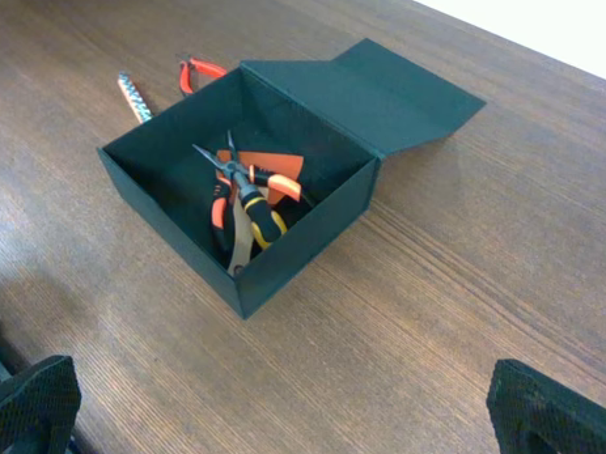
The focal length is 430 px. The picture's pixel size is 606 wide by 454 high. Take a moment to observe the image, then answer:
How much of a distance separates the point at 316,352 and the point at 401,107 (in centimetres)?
33.1

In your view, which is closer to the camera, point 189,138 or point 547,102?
point 189,138

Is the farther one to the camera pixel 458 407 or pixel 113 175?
pixel 113 175

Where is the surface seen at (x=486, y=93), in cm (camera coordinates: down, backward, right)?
(-17.9, -57.8, 24.5)

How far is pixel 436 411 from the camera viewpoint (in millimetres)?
355

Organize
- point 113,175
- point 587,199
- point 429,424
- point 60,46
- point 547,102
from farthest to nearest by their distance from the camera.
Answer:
point 60,46 > point 547,102 > point 587,199 > point 113,175 > point 429,424

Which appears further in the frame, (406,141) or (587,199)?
(587,199)

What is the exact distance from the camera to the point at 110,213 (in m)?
0.451

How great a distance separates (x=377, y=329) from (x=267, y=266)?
0.121 m

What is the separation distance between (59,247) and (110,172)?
0.097 m

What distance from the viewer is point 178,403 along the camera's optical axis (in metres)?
0.349

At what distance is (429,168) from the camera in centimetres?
50.1

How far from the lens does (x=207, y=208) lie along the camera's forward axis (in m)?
0.457

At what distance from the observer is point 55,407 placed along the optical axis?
0.275ft

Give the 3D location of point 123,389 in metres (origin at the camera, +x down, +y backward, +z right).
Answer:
(0.138, -0.354, -0.153)

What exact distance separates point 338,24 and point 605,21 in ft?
1.161

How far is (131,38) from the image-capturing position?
0.626m

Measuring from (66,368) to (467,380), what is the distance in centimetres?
35.5

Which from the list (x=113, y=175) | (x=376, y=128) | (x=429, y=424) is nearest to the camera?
(x=429, y=424)

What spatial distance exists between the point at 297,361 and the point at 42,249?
28.5 centimetres

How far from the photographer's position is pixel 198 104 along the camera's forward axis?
0.453 metres

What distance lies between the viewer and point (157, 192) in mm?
465

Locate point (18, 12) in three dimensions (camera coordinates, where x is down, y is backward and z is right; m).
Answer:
(-0.348, -0.658, -0.460)
